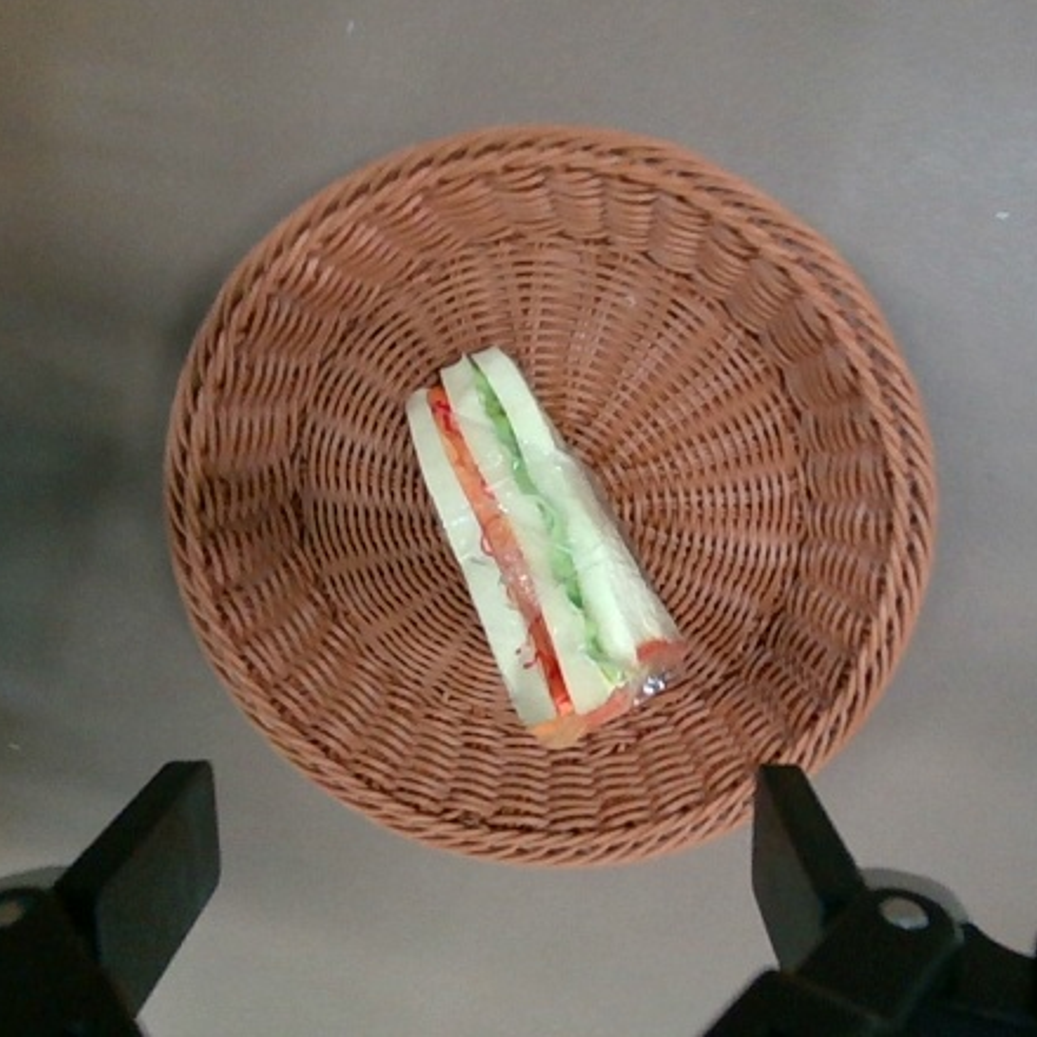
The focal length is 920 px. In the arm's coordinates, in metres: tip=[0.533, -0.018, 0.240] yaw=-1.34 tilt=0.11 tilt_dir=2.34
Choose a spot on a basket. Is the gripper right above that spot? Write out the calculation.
Basket: at (720, 366)
Where the gripper would land: (561, 543)
Gap right in the picture ≈ 0.058 m
Gap up in the picture ≈ 0.051 m
Picture right, in the arm's axes = (cos(yaw), sin(yaw)) = (cos(-1.34), sin(-1.34)) = (0.229, -0.973)
Picture up, in the arm's axes = (-sin(yaw), cos(yaw)) = (0.973, 0.229)
Move = gap right × picture right + gap up × picture up = 0.058 × (0.229, -0.973) + 0.051 × (0.973, 0.229) = (0.063, -0.045) m
Target = tip + move = (0.533, -0.018) + (0.063, -0.045) = (0.596, -0.063) m
Distance to move = √(0.063² + (-0.045)²) = 0.077 m
Lined up (within 0.02 m)? 0.077 ≥ 0.02, so no
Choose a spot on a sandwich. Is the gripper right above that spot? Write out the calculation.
Sandwich: at (583, 637)
Where the gripper would land: (561, 543)
Gap right in the picture ≈ 0.009 m
Gap up in the picture ≈ -0.025 m
Picture right, in the arm's axes = (cos(yaw), sin(yaw)) = (cos(-1.34), sin(-1.34)) = (0.229, -0.973)
Picture up, in the arm's axes = (-sin(yaw), cos(yaw)) = (0.973, 0.229)
Move = gap right × picture right + gap up × picture up = 0.009 × (0.229, -0.973) + (-0.025) × (0.973, 0.229) = (-0.022, -0.014) m
Target = tip + move = (0.533, -0.018) + (-0.022, -0.014) = (0.511, -0.032) m
Distance to move = √((-0.022)² + (-0.014)²) = 0.026 m
Lined up (within 0.02 m)? 0.026 ≥ 0.02, so no
